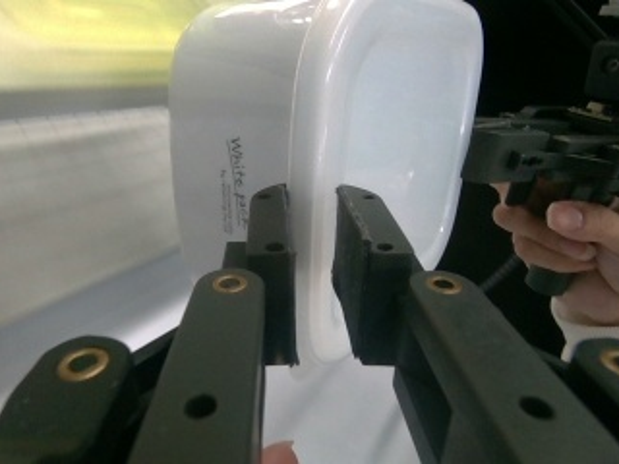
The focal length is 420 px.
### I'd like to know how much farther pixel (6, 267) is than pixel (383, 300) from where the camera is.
7.1 inches

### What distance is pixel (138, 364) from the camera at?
2.6 inches

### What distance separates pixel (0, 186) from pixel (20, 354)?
5.0 inches

